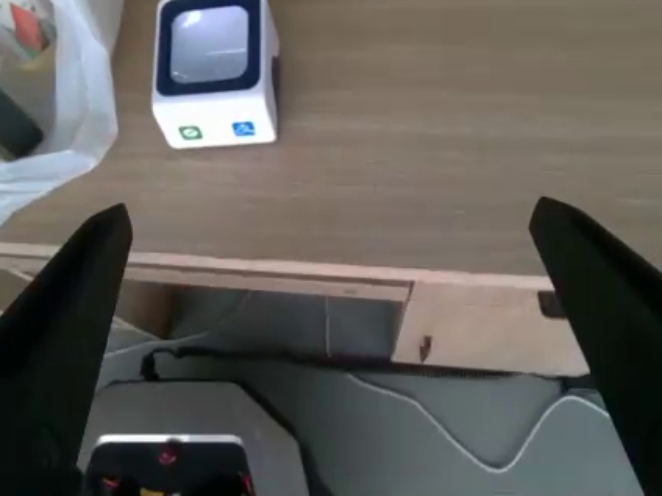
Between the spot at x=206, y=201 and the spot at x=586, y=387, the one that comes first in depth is the spot at x=206, y=201.
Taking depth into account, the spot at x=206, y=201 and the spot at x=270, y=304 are 28.2 inches apart.
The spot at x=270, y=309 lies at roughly 44.0 inches from the camera.
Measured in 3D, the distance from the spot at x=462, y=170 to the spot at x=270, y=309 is 29.9 inches.
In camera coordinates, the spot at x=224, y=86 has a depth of 15.5 inches.
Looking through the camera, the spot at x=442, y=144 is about 17.1 inches away.
